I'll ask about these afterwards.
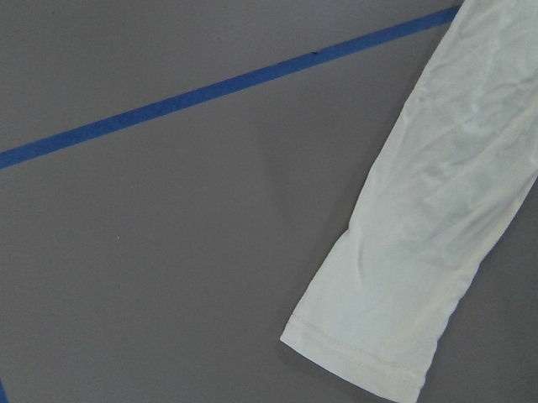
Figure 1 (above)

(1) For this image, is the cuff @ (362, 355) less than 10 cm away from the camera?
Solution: Nope
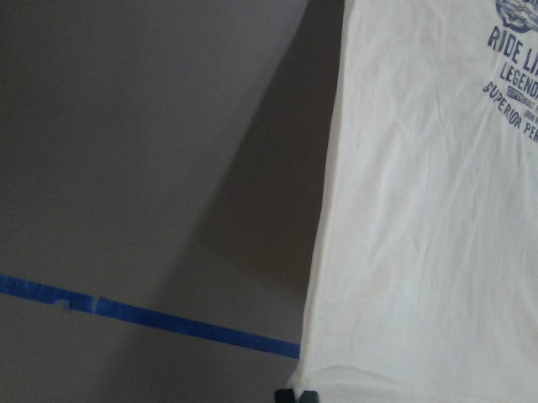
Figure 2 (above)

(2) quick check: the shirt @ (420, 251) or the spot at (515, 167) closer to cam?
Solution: The shirt @ (420, 251)
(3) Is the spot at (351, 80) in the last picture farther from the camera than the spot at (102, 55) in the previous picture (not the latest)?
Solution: Yep
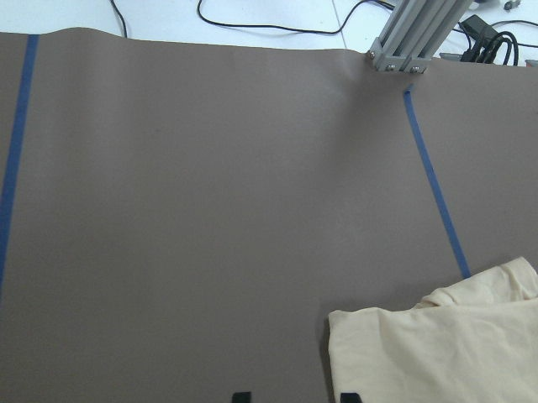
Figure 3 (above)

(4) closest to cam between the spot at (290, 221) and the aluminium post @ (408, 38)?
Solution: The spot at (290, 221)
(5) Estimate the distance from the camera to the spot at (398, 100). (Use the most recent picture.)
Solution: Roughly 45.7 cm
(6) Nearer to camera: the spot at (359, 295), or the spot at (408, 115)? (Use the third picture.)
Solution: The spot at (359, 295)
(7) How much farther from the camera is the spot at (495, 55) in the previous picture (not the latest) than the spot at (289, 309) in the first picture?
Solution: 7.4 cm
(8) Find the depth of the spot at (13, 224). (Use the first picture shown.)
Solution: Roughly 20.1 cm
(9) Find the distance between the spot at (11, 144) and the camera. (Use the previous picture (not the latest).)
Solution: Roughly 19.7 cm
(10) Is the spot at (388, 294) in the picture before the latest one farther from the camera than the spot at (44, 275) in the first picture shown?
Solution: Yep
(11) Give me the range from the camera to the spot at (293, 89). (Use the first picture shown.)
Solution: Roughly 22.7 cm
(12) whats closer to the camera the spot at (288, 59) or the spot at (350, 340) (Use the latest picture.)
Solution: The spot at (350, 340)
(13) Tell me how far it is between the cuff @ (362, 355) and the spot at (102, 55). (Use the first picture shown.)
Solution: Roughly 21.7 cm
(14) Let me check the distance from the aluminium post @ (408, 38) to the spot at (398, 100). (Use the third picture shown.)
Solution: Roughly 6.7 cm
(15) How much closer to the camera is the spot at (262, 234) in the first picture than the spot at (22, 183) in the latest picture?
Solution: 10.7 cm
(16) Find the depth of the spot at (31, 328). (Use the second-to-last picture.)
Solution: Roughly 21.2 cm
